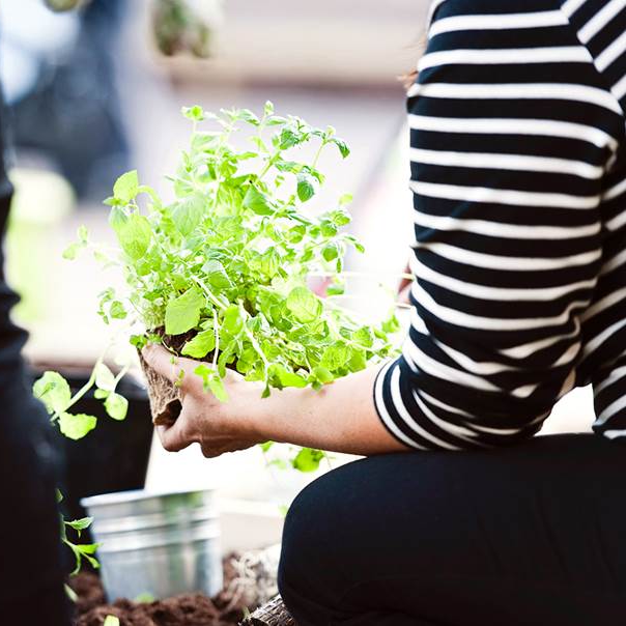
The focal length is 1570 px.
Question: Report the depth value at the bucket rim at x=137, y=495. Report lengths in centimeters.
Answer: 150.1 centimeters from the camera.

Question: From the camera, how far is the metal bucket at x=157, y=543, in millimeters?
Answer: The metal bucket at x=157, y=543 sits about 1530 millimeters away.

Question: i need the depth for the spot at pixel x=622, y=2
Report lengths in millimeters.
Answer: Around 898 millimeters.

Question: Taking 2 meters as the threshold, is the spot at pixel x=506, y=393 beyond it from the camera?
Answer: No.

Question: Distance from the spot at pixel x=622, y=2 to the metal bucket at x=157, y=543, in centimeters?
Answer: About 79.9 centimeters.

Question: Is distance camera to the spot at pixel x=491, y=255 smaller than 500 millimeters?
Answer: No.

